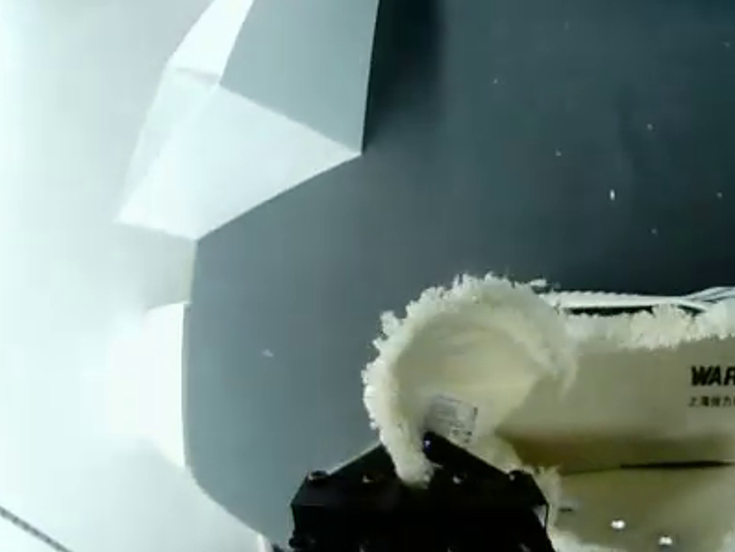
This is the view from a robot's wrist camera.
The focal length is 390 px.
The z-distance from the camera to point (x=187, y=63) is 54.8 cm.
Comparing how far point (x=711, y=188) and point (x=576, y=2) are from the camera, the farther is point (x=576, y=2).
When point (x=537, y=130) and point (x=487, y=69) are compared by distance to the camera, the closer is point (x=537, y=130).
